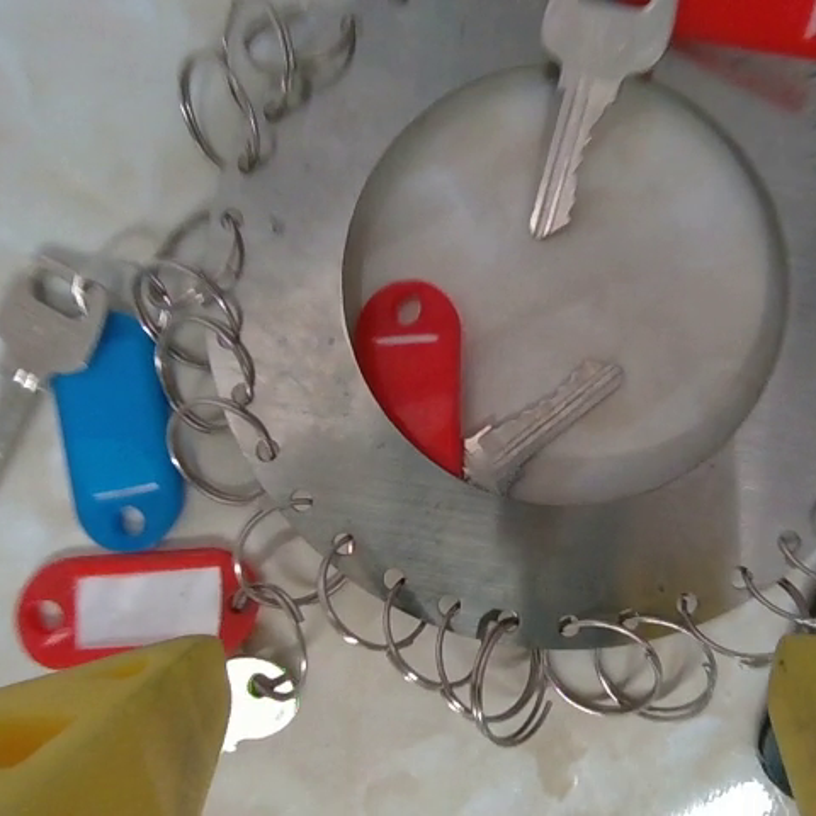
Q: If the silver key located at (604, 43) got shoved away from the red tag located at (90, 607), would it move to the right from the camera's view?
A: Yes
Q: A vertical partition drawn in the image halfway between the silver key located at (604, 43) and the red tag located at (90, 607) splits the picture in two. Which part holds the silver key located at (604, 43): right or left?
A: Right
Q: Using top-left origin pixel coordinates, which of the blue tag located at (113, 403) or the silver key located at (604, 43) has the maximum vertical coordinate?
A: The blue tag
